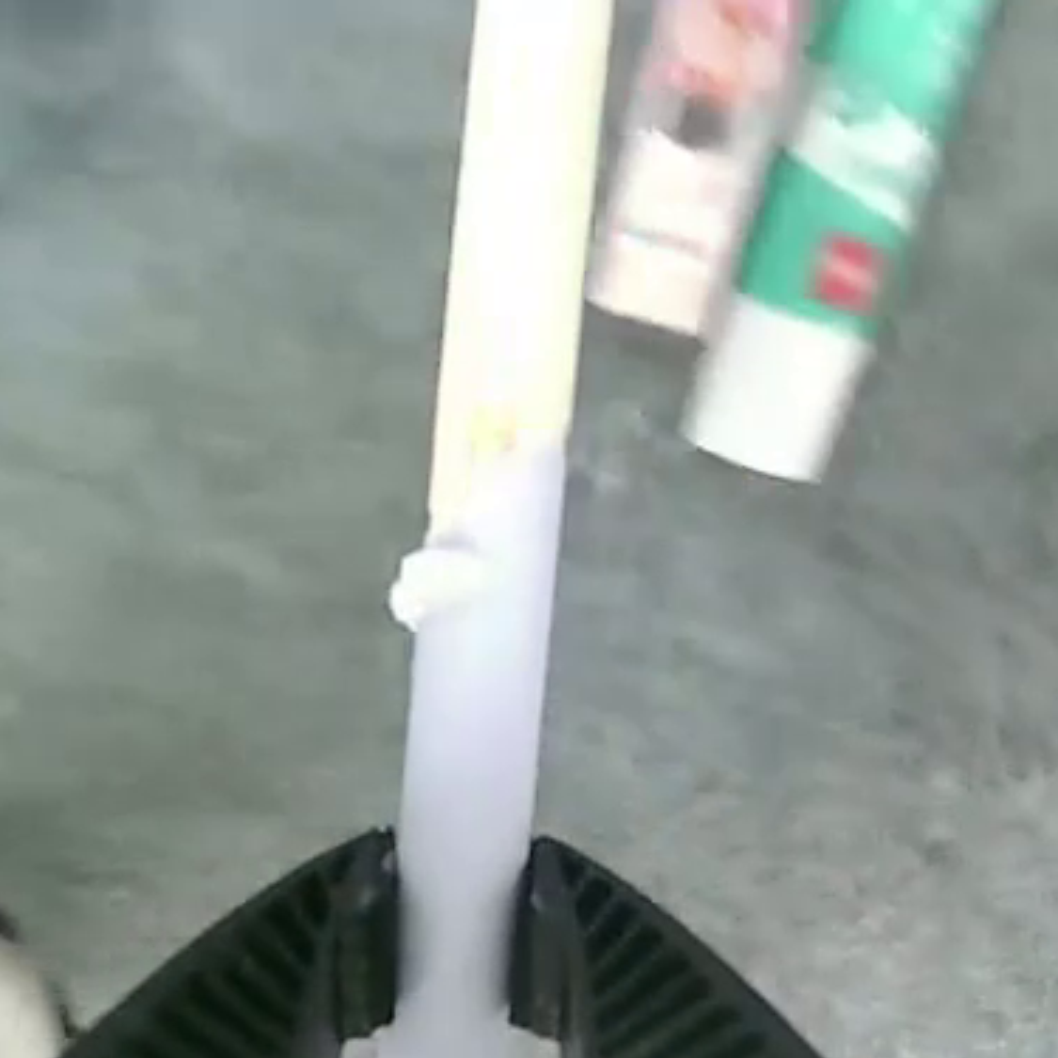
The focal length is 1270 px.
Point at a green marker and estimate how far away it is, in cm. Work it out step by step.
Position in the image: (788, 354)
Endpoints: (762, 195), (902, 245)
Size in the image = sqrt((902 - 762)**2 + (245 - 195)**2) = 149 px
Physical size ~ 2.2 cm
Depth = focal length * physical size / size in the image = 1270 * 2.2 / 149 = 18.8 cm
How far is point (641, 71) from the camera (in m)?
0.181
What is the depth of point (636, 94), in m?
0.181
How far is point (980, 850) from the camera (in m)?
0.236
